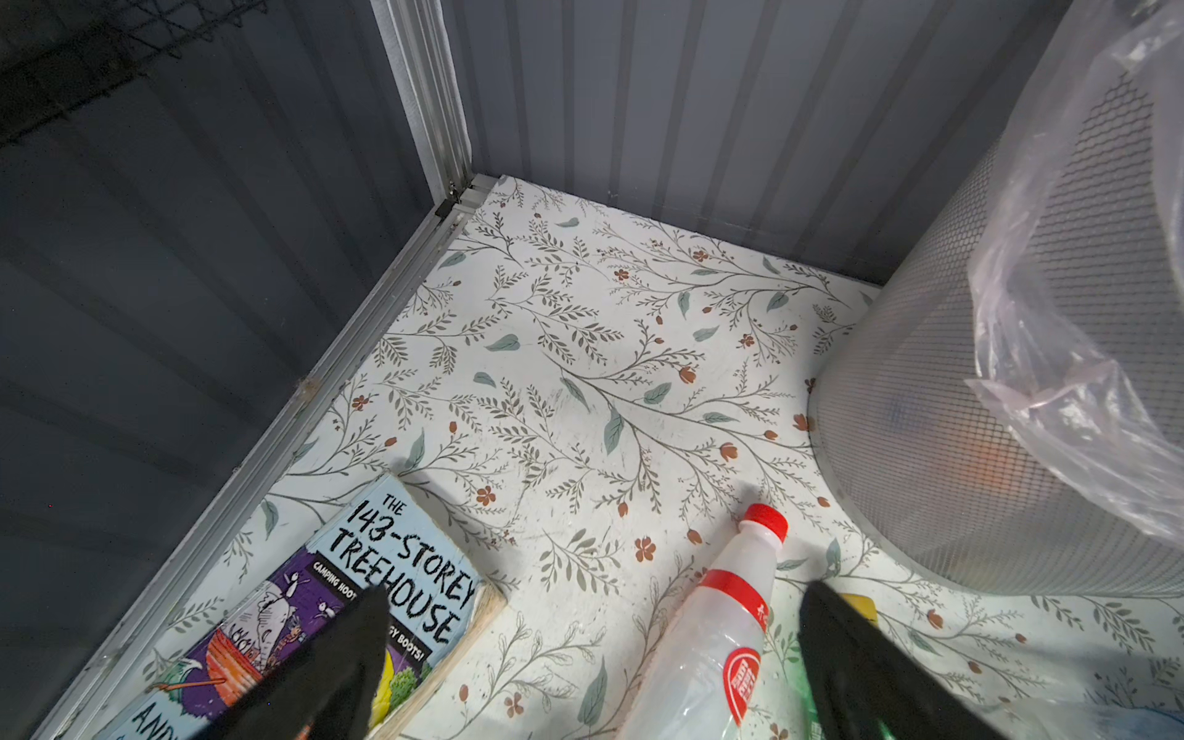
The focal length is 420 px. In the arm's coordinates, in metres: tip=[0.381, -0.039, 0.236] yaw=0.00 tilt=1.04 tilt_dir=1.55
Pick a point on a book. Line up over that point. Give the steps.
Book: at (384, 546)
Where the gripper would land: (574, 642)
Offset right in the image ≈ -0.131 m
Offset up in the image ≈ 0.053 m
Image right, in the arm's axes = (cos(yaw), sin(yaw)) = (cos(0.00), sin(0.00)) = (1.000, 0.000)
Image up, in the arm's axes = (-sin(yaw), cos(yaw)) = (0.000, 1.000)
Move = offset right × image right + offset up × image up = -0.131 × (1.000, 0.000) + 0.053 × (0.000, 1.000) = (-0.131, 0.053) m
New position = tip + move = (0.381, -0.039) + (-0.131, 0.053) = (0.250, 0.014) m
Length of the move = √((-0.131)² + 0.053²) = 0.141 m
Already lined up (within 0.02 m)? 0.141 ≥ 0.02, so no
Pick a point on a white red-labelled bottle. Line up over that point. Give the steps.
White red-labelled bottle: at (705, 666)
Where the gripper would land: (574, 642)
Offset right in the image ≈ 0.074 m
Offset up in the image ≈ -0.012 m
Image right, in the arm's axes = (cos(yaw), sin(yaw)) = (cos(0.00), sin(0.00)) = (1.000, 0.000)
Image up, in the arm's axes = (-sin(yaw), cos(yaw)) = (0.000, 1.000)
Move = offset right × image right + offset up × image up = 0.074 × (1.000, 0.000) + (-0.012) × (0.000, 1.000) = (0.074, -0.012) m
New position = tip + move = (0.381, -0.039) + (0.074, -0.012) = (0.455, -0.051) m
Length of the move = √(0.074² + (-0.012)²) = 0.075 m
Already lined up (within 0.02 m)? 0.075 ≥ 0.02, so no
